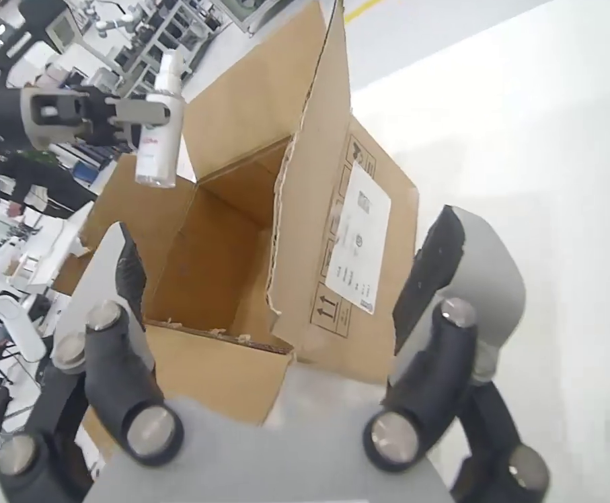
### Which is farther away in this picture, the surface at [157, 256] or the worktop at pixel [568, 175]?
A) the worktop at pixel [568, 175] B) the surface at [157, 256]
B

